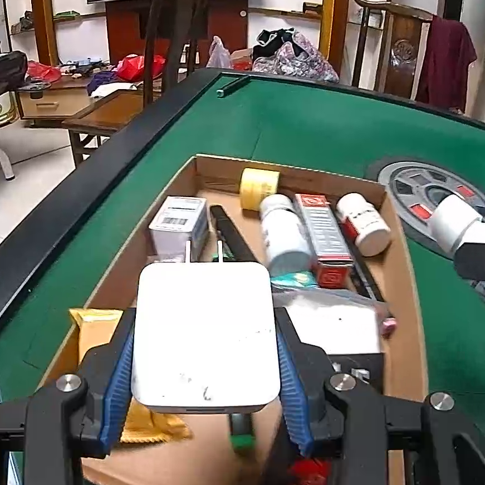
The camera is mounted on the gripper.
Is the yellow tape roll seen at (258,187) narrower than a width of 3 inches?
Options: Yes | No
Yes
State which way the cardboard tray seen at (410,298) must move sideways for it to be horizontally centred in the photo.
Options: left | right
left
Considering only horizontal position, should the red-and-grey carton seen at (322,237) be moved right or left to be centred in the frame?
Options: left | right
left
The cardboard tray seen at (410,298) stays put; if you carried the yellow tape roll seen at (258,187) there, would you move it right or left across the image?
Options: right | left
right
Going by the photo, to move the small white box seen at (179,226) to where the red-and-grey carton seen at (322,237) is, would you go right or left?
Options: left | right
right
